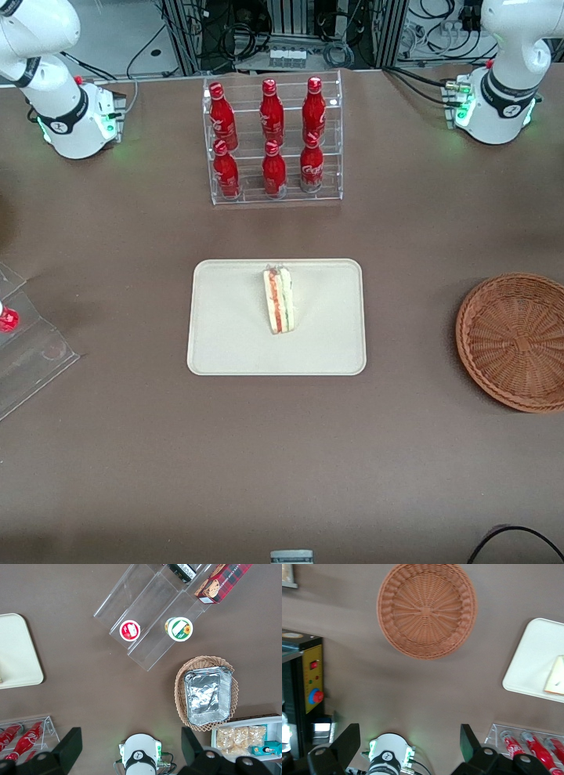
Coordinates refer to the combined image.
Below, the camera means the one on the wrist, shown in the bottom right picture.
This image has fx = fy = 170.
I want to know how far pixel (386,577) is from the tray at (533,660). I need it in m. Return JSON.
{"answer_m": 0.55}

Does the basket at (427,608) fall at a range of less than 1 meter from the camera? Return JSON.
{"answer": true}

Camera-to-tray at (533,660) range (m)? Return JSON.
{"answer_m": 0.59}

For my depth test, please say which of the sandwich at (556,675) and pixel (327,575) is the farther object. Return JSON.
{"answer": "sandwich at (556,675)"}

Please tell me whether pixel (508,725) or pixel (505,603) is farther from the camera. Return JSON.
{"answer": "pixel (508,725)"}

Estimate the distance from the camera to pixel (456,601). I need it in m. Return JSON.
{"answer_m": 0.52}

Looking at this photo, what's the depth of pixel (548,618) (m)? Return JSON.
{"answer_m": 0.54}

